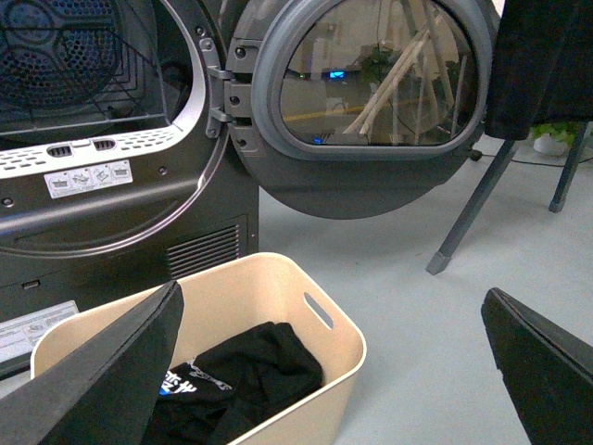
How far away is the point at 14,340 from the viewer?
1.930 feet

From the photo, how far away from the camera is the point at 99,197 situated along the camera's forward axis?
56.3 cm

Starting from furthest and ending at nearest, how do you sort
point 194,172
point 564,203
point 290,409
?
point 564,203 > point 194,172 > point 290,409

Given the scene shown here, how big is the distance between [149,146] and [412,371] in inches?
23.30

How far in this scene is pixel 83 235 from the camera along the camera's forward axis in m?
0.568

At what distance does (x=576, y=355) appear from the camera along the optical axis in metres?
0.072

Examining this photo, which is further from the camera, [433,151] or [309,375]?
[433,151]

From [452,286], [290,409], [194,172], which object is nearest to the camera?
[290,409]

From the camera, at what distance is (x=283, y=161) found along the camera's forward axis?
2.087ft

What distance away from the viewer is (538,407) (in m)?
0.080

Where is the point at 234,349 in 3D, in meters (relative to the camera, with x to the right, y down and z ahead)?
(-0.096, 0.192, 0.581)

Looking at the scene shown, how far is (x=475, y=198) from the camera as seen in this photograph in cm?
83.0

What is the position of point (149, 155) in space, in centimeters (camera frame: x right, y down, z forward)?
(-23.1, -11.5, 58.1)

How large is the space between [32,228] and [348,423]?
54.5 cm

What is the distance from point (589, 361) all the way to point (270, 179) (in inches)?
23.67

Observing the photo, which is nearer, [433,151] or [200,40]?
[200,40]

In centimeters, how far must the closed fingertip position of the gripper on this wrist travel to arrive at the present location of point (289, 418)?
29.0

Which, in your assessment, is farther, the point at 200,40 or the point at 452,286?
the point at 452,286

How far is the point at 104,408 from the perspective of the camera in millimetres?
67

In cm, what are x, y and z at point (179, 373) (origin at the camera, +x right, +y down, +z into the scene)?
(-17.7, 22.0, 55.8)

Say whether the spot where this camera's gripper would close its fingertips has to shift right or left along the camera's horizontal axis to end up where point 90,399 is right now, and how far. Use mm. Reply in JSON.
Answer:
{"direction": "left", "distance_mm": 45}

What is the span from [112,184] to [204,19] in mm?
277

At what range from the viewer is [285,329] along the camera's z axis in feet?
1.978

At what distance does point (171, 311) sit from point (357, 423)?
55.8 cm

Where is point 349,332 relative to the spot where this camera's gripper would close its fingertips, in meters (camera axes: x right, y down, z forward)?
(0.060, 0.117, 0.380)

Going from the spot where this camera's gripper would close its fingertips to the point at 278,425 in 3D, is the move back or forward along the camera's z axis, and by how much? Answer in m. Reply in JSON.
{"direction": "forward", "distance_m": 0.235}

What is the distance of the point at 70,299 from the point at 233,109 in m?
0.409
